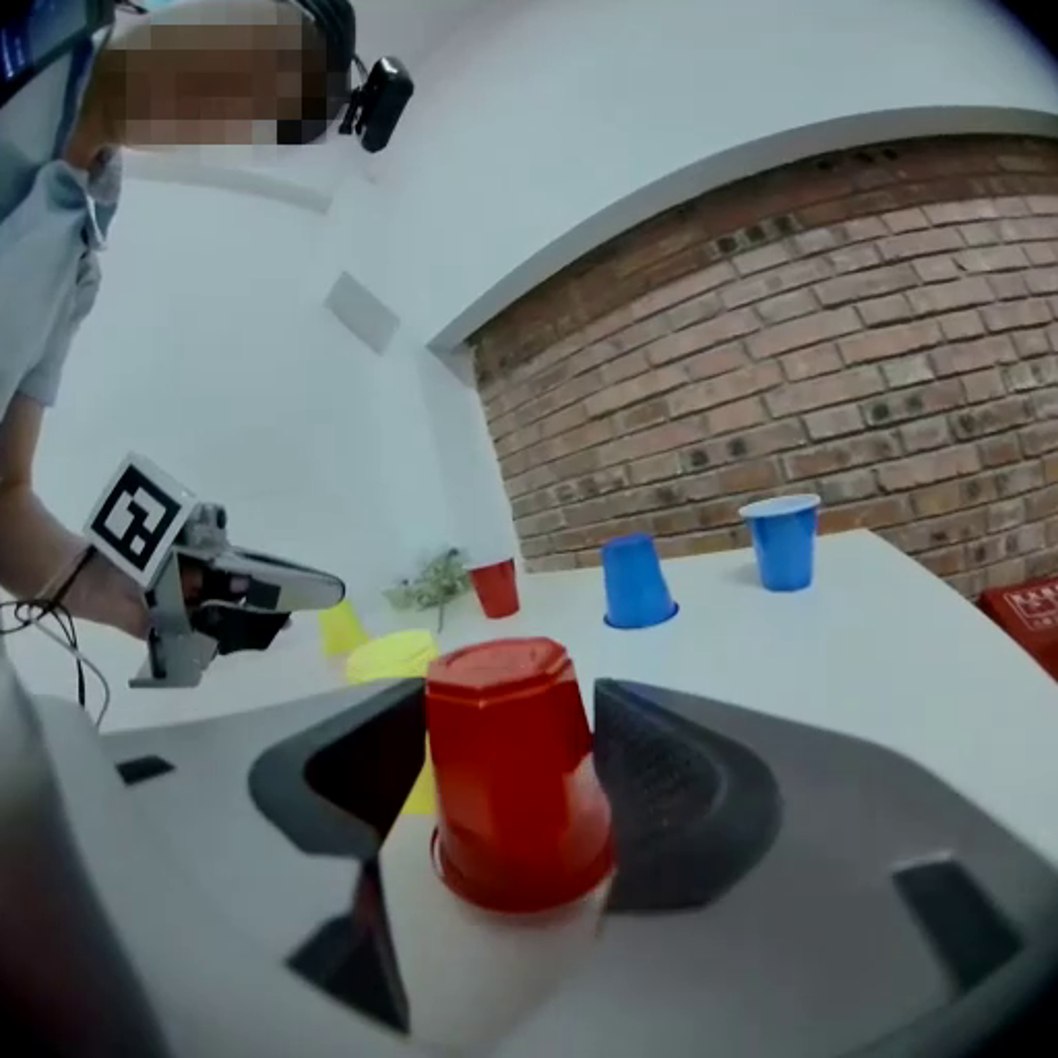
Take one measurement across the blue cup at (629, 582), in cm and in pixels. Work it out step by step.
True size ≈ 5.1 cm
Opposite edges: (606, 584), (663, 580)
Apparent size = √((663 − 606)² + (584 − 580)²) = 57 px
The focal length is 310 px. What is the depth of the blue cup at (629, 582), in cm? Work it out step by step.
Distance from the camera = focal length × true size ÷ apparent size = 310 × 5.1 ÷ 57 = 27.7 cm
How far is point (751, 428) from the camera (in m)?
0.493
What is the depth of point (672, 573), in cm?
38.1
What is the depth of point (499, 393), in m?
0.846
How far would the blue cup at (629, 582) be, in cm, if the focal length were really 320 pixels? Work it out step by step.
Distance from the camera = focal length × true size ÷ apparent size = 320 × 5.1 ÷ 57 = 28.6 cm
